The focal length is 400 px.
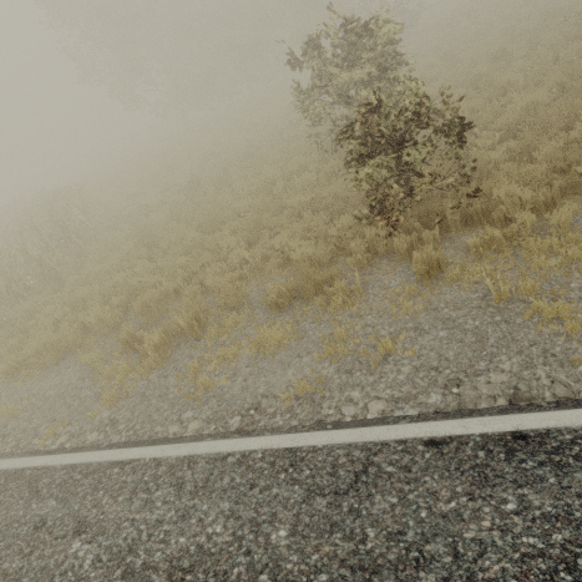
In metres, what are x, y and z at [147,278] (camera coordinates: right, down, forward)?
(-3.50, -0.33, 9.59)

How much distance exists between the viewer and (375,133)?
22.0ft

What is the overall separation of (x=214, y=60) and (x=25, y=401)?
30.8 meters

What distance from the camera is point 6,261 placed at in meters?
13.5

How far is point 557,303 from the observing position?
4.41 metres

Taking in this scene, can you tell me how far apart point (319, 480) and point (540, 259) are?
12.3 ft

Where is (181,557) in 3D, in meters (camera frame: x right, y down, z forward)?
(-0.98, 2.33, 3.74)

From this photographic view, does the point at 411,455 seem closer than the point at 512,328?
Yes

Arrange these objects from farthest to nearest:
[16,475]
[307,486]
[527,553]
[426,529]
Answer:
[16,475], [307,486], [426,529], [527,553]

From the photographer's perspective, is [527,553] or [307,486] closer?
[527,553]

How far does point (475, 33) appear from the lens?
60.8 ft

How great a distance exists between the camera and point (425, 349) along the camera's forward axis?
4.84m

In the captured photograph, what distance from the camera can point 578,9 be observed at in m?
14.0

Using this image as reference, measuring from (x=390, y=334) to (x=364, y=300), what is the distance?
0.87 meters

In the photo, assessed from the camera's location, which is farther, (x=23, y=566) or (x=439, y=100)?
(x=439, y=100)

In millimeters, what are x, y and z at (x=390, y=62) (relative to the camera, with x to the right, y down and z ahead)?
(2410, -5543, 9254)

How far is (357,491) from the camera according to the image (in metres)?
3.64

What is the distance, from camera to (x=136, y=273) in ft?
33.6

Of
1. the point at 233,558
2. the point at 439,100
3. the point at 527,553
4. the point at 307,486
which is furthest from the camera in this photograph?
the point at 439,100

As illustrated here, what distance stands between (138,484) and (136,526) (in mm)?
512
